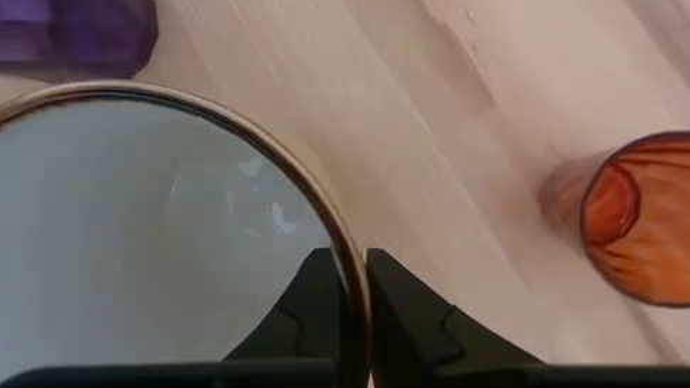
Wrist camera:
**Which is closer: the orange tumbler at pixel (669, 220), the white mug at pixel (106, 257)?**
the white mug

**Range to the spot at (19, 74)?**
17.7cm

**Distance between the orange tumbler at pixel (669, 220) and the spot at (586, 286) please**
8.1cm

